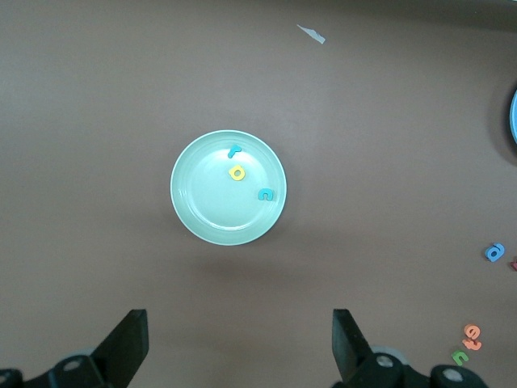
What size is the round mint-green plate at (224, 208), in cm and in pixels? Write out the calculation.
Physical size ≈ 19.8 cm
Opposite edges: (170, 187), (286, 187)
Size in the image = 286 − 170 = 116 px
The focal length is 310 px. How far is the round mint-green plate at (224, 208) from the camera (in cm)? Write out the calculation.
Distance from the camera = focal length × physical size / size in the image = 310 × 19.8 / 116 = 52.9 cm
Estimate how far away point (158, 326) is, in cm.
58.9
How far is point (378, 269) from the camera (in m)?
0.58
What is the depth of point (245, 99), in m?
0.55
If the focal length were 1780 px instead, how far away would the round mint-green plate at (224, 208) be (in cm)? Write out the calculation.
Distance from the camera = focal length × physical size / size in the image = 1780 × 19.8 / 116 = 303.8 cm
